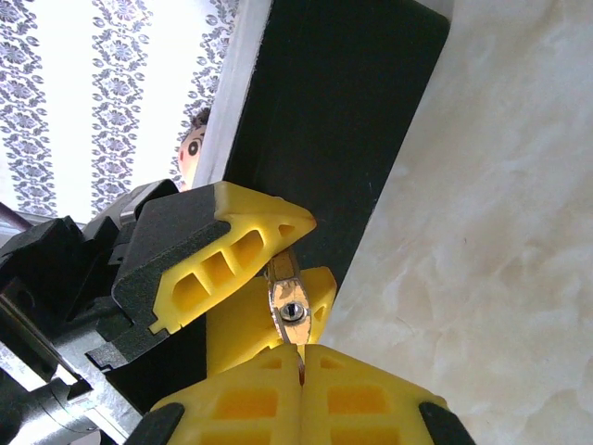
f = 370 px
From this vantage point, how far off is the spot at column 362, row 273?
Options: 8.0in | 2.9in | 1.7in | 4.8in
8.0in
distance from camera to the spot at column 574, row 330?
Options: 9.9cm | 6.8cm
9.9cm
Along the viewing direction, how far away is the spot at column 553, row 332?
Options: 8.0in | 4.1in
4.1in
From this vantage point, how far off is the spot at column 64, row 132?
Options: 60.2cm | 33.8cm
60.2cm
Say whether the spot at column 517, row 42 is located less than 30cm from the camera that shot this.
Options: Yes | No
Yes
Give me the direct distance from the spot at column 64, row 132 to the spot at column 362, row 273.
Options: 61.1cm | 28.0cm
61.1cm
